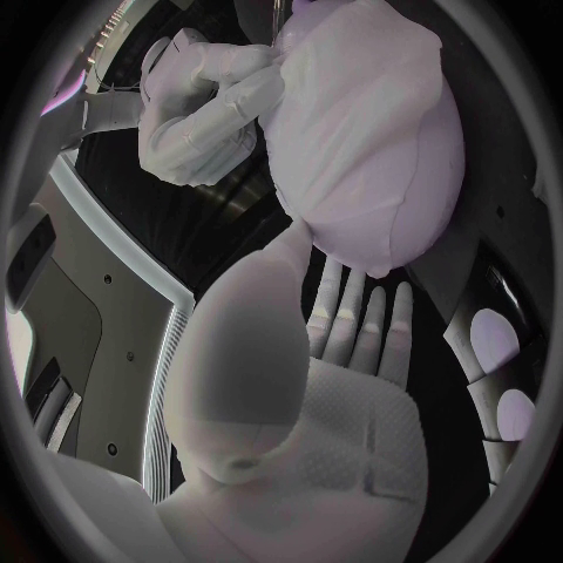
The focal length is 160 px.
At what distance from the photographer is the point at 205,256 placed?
137.7 centimetres

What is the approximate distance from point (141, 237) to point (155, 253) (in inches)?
7.85

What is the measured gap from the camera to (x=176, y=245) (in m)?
1.27

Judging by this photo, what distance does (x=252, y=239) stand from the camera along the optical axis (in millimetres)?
1267

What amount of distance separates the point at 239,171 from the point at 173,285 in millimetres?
1135

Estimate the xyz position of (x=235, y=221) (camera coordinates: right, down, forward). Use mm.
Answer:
(-394, -403, 1231)

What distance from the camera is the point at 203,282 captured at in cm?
155.0

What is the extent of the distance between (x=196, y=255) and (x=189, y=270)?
20.7 cm

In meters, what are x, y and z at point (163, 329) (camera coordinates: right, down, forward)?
(-1.103, 0.343, 1.201)

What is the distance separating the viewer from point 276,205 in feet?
3.91

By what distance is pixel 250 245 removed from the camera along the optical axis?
1.26 meters

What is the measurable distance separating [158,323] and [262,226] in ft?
3.84

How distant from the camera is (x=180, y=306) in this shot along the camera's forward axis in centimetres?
143.4

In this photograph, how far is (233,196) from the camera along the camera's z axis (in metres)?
1.11

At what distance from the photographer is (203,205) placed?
3.585 ft

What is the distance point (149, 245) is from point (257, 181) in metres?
1.17

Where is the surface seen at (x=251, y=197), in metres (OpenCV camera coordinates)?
(-0.242, -0.520, 1.136)

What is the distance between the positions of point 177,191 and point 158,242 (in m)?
0.50
